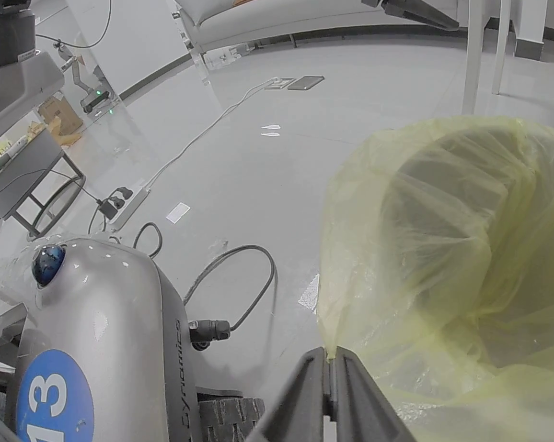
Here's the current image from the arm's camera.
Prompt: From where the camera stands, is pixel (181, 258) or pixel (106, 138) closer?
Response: Between pixel (181, 258) and pixel (106, 138), the one closer to the camera is pixel (181, 258).

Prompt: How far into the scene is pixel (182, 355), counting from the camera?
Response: Seen from the camera, pixel (182, 355) lies at a depth of 7.4 inches.

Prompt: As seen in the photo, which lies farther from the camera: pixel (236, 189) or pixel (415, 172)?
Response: Comparing pixel (236, 189) with pixel (415, 172), the object at greater depth is pixel (236, 189).

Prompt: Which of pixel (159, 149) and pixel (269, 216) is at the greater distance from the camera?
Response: When pixel (159, 149) and pixel (269, 216) are compared by camera distance, the farther is pixel (159, 149).

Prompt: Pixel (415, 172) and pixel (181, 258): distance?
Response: The actual distance between pixel (415, 172) and pixel (181, 258) is close to 20.0 inches.

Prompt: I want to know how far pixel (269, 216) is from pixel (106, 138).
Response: Straight-line distance, pixel (269, 216) to pixel (106, 138): 72.4 inches.

